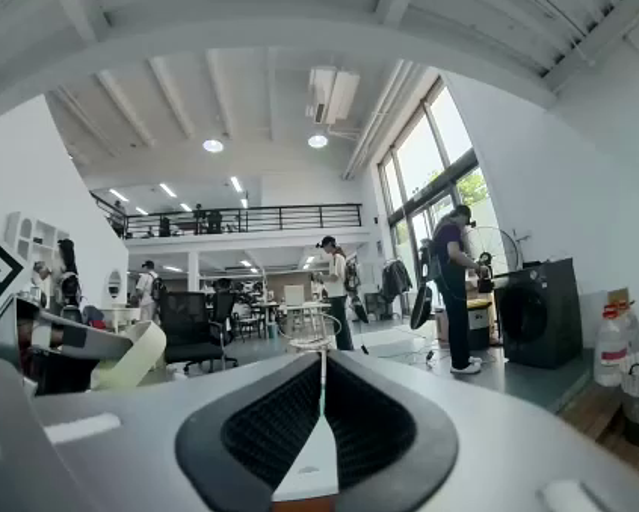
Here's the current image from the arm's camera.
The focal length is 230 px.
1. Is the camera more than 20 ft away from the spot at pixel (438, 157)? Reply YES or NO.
NO
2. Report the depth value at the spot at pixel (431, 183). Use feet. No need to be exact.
13 ft
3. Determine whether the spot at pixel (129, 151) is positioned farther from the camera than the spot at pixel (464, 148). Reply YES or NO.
YES
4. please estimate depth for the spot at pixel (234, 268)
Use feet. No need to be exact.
26 ft
